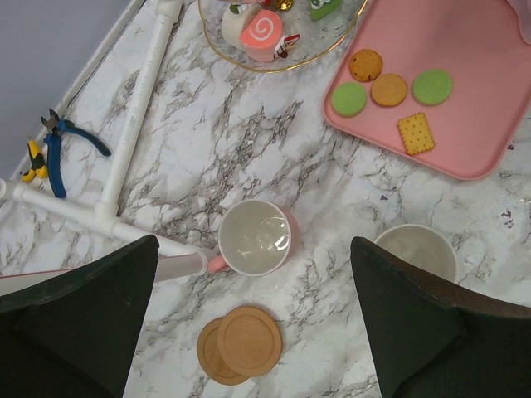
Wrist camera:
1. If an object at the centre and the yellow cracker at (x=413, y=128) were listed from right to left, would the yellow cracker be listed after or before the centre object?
before
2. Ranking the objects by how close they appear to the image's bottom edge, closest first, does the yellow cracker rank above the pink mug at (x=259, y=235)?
no
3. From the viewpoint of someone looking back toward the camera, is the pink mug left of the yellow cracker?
no
